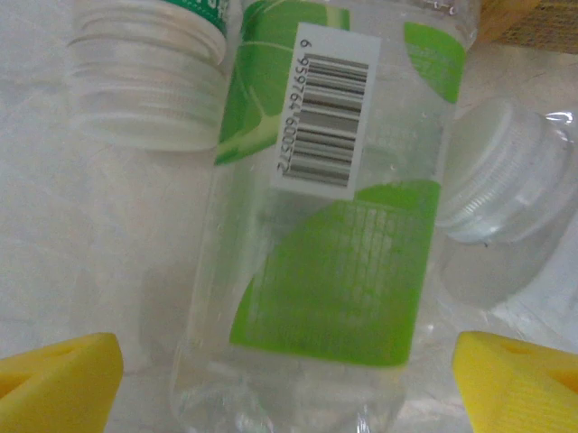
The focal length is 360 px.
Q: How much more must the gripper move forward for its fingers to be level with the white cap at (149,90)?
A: 0.7 in from the fingertips.
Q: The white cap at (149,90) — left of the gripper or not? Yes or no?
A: Yes
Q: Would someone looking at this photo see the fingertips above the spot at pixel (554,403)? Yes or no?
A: Yes.
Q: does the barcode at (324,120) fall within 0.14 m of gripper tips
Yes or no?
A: Yes
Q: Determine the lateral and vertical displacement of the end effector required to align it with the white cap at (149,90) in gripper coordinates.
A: It's 1.3 in left and 2.5 in up in the gripper's frame.
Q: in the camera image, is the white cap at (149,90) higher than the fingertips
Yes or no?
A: Yes.
